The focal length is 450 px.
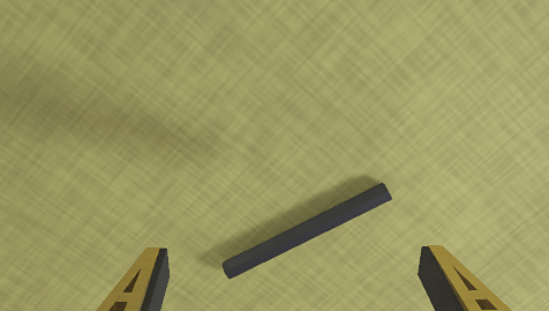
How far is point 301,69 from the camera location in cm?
16.3

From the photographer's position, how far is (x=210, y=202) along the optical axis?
0.601ft

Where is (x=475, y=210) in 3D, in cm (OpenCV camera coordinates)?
(8.3, 2.2, 19.2)

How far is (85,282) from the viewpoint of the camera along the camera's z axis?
19.5 cm

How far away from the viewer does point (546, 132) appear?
0.589 feet

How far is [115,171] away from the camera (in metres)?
0.175

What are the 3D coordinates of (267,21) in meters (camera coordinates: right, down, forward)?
(-0.003, -0.047, 0.155)

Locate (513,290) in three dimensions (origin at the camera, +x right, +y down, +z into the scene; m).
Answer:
(0.106, 0.059, 0.210)

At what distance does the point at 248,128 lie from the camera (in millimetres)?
171

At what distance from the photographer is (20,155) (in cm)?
17.0

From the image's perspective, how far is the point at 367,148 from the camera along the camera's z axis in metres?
0.178

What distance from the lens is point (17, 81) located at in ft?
0.520
